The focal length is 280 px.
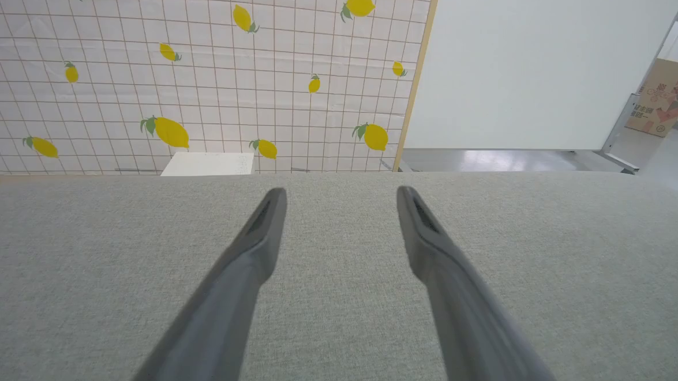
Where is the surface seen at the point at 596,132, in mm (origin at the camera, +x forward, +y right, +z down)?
(1332, 1226, -274)

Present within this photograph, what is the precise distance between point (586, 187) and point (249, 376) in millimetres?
509

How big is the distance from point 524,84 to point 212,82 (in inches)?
44.77

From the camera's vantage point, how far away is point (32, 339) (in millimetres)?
162

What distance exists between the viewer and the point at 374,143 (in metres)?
0.916

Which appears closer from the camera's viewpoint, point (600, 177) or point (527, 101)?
point (600, 177)

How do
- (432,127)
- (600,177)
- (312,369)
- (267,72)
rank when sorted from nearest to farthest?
1. (312,369)
2. (600,177)
3. (267,72)
4. (432,127)

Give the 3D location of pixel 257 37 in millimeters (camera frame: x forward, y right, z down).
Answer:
(681, -204, -383)

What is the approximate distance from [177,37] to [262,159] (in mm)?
386

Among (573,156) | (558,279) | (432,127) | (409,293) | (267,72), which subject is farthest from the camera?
(573,156)

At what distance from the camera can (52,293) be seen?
189 millimetres

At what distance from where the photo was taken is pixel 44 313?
0.176 metres

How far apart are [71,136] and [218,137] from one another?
1.277 ft

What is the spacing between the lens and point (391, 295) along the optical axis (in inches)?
8.57

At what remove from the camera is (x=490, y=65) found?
3.368 ft

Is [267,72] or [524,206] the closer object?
[524,206]

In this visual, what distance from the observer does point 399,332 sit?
0.194 meters

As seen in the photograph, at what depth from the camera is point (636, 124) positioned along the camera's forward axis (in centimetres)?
210.1

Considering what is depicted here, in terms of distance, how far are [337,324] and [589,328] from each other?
188 mm

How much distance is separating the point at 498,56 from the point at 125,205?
3.917ft

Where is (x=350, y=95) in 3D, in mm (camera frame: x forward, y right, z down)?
(812, 32, -276)

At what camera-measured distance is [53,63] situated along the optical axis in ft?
2.021

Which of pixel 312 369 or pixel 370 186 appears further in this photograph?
pixel 370 186
